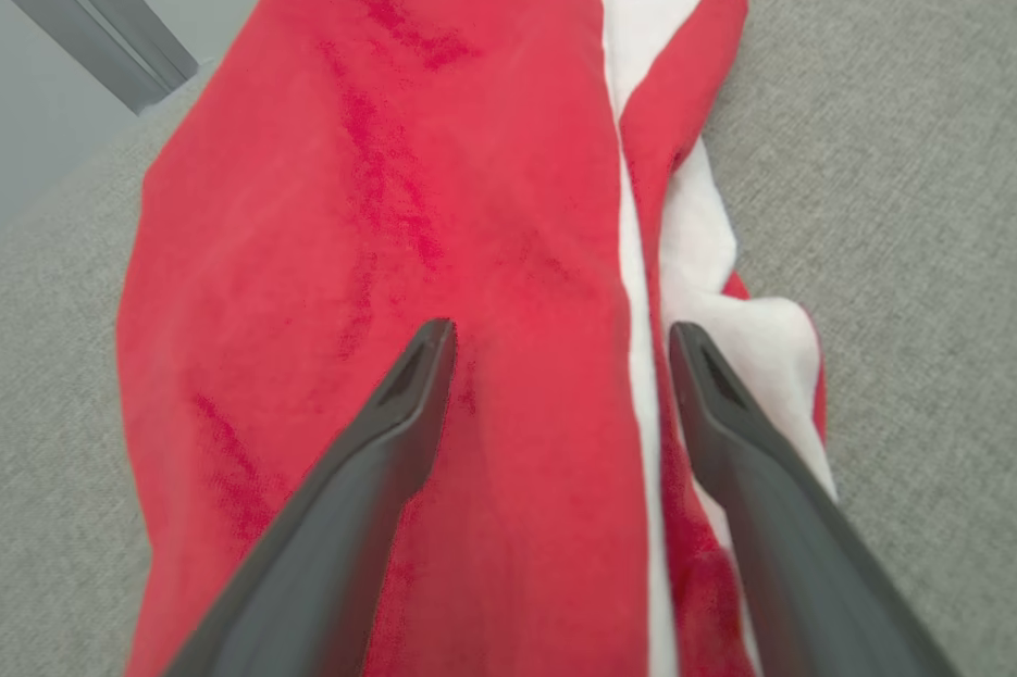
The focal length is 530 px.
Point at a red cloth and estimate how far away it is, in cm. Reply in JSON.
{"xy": [371, 208], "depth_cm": 12.7}
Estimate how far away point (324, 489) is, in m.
0.068
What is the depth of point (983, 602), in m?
0.101
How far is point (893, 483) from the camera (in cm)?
11.2
